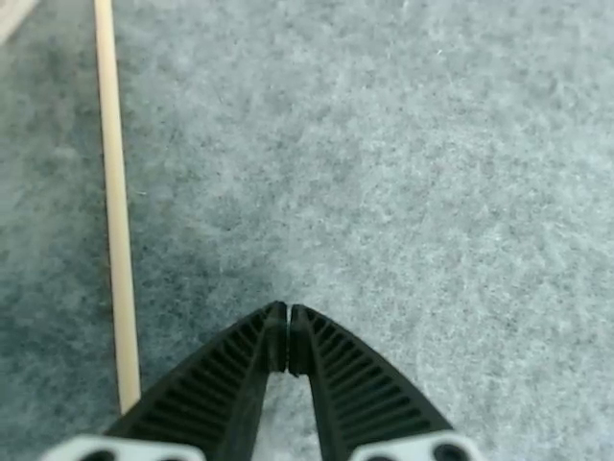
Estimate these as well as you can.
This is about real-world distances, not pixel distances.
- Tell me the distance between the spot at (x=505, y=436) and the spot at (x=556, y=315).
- 4.7 centimeters
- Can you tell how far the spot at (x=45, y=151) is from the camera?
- 14.3 centimeters
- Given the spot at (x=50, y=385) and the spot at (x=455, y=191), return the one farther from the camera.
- the spot at (x=455, y=191)
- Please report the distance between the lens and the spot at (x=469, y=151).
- 17.1 centimeters
